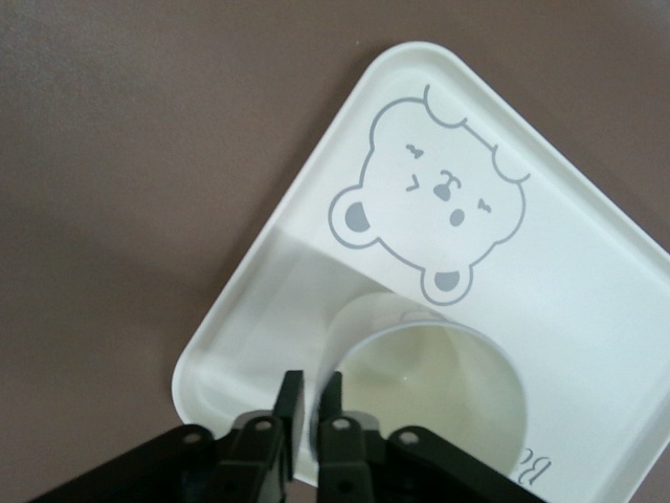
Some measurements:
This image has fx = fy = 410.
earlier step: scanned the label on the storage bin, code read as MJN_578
How far off is pixel column 608, row 163 from whoever took this picture? Round it. -> 9 inches
Pixel column 501, row 429 is less than 3 inches from camera, true? Write 1 for yes and 0 for no. -> 0
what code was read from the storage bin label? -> MJN_578
Give me the range from the camera to pixel column 94, row 114. Round it. -> 7 inches
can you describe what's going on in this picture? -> a white tray with rounded corners and a grey cartoon bear on it sits on a plain brown surface. a pale cup stands on the tray, and a black two-fingered gripper reaches in from the bottom, with its fingertips at the cup's rim.
If I'm looking through this camera, how far away is the tray at pixel column 585, row 272? Round it. -> 10 inches
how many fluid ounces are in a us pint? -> there are 16 us fluid ounces in a us pint.
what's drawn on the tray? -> a grey cartoon bear face
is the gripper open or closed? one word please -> open
